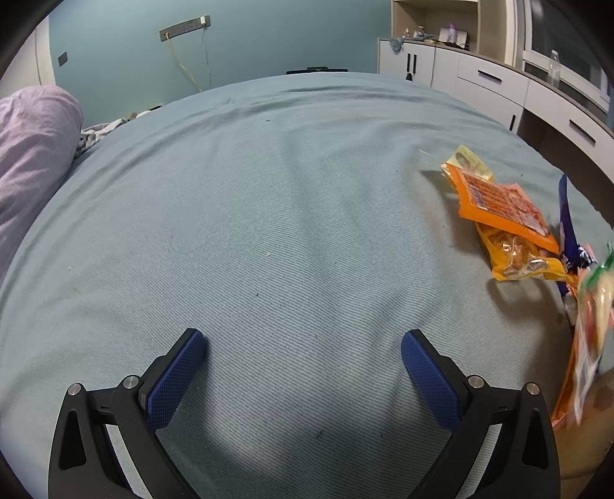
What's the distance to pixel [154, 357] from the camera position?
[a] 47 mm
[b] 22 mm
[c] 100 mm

c

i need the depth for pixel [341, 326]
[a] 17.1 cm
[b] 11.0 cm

b

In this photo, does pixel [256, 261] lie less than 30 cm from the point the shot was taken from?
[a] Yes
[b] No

a

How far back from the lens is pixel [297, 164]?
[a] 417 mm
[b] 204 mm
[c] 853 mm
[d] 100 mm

b

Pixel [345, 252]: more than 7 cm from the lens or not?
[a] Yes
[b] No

a

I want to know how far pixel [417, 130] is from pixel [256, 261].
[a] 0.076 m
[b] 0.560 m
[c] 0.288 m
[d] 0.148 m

c

